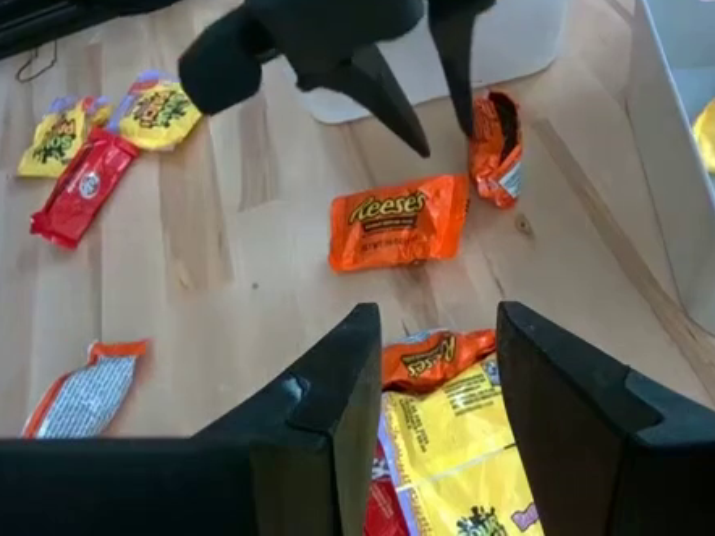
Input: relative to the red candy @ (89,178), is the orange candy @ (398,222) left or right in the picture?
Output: Right
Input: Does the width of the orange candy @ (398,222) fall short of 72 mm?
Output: Yes
